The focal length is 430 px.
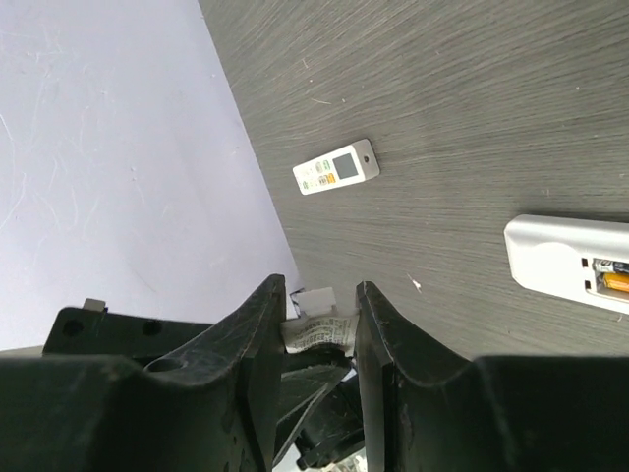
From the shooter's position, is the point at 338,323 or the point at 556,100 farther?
the point at 556,100

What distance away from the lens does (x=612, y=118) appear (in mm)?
200

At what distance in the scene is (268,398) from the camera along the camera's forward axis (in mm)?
93

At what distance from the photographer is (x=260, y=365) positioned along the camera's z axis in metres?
0.082

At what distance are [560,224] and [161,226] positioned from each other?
594 mm

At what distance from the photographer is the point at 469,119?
275 mm

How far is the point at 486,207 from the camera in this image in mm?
294

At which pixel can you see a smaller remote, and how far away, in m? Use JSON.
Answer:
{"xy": [336, 167], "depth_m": 0.416}

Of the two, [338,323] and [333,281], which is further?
[333,281]

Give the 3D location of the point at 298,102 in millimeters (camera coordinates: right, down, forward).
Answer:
(-17, -147, 470)

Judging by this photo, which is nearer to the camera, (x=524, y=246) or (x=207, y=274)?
(x=524, y=246)

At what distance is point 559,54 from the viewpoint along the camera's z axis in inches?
8.22

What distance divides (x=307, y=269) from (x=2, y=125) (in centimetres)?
46.6

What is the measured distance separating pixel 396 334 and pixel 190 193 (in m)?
0.656

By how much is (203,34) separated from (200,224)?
0.304 metres

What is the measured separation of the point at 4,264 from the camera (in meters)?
0.602

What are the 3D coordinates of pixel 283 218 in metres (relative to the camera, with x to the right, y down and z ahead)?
(-0.048, -0.027, 0.669)

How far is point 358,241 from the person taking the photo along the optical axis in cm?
48.1
